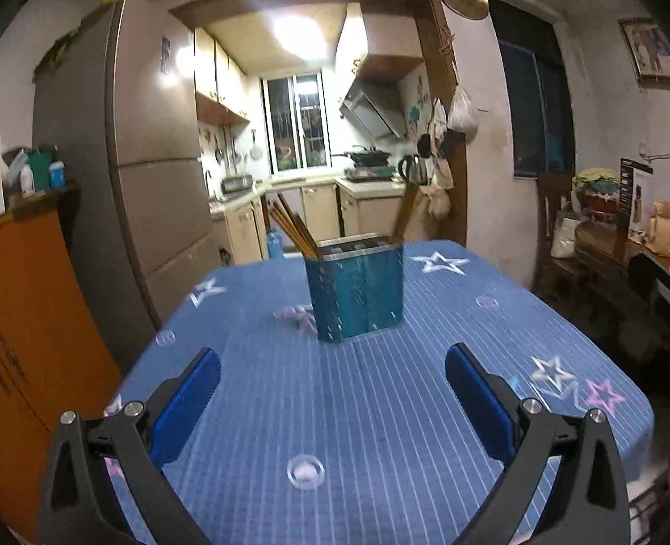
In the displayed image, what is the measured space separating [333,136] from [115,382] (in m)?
3.379

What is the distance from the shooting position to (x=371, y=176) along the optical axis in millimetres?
2068

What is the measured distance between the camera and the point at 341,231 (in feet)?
9.978

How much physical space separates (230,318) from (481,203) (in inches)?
55.32

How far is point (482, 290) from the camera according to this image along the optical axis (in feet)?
1.665

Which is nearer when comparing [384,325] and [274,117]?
[384,325]

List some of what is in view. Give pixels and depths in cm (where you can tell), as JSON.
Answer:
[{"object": "bottles", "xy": [57, 174]}, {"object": "blue utensil holder", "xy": [354, 287], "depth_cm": 38.7}, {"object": "dark box", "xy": [634, 189]}, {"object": "table", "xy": [377, 426], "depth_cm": 26.5}]

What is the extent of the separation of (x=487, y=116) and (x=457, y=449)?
157.5 cm

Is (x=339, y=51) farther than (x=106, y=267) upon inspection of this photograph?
Yes

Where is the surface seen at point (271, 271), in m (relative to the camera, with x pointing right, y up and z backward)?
(-0.173, 0.004, -0.739)

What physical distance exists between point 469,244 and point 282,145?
2746mm

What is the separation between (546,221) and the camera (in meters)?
1.351

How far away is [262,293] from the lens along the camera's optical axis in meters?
0.610

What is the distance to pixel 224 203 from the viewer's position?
6.173ft

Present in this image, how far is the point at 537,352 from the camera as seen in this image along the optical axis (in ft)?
1.024

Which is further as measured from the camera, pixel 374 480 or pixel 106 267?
pixel 106 267

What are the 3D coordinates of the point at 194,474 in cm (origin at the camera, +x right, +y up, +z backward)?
(-15.1, -21.7, -20.7)

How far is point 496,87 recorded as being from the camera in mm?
1092
